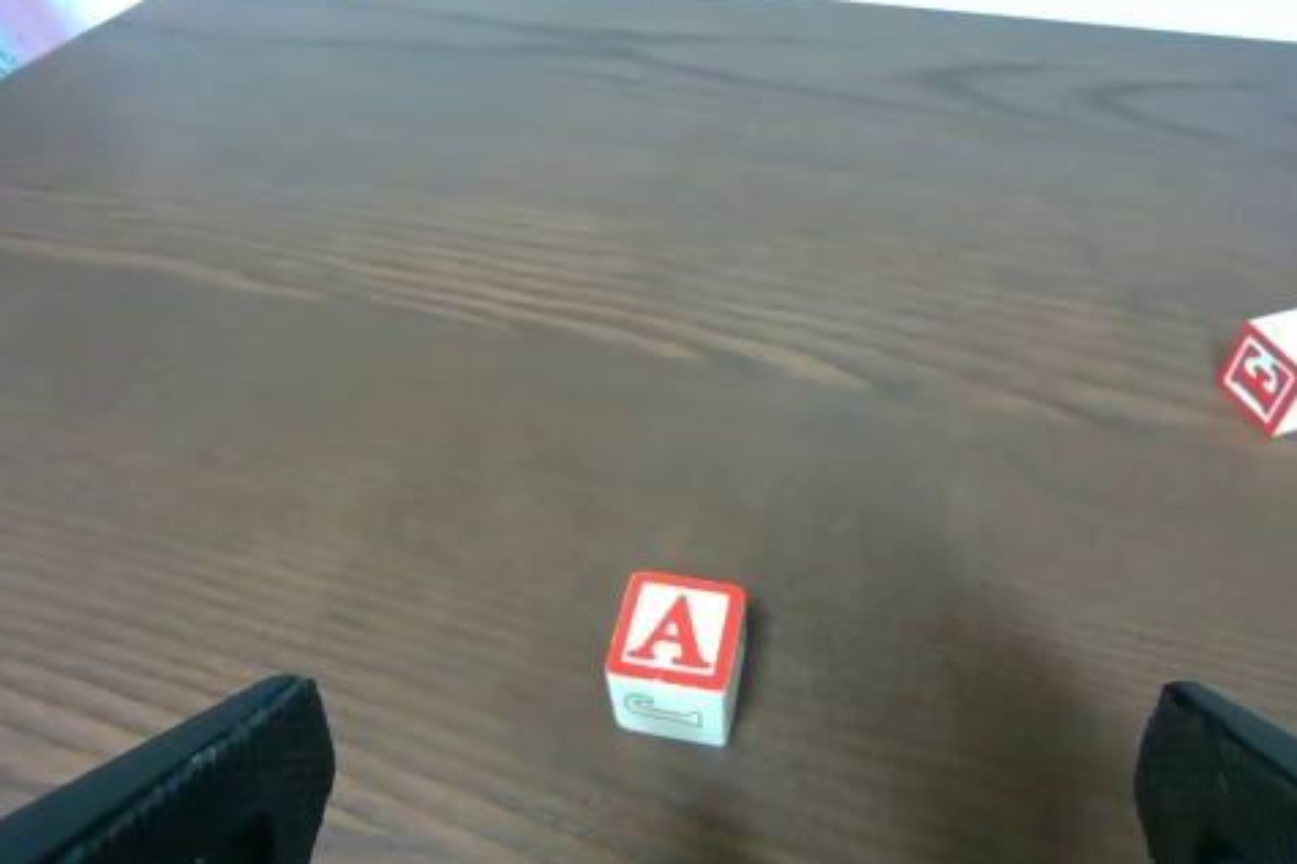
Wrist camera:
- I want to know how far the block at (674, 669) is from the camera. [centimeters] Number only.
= 21.2
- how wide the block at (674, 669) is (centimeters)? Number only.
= 3.2
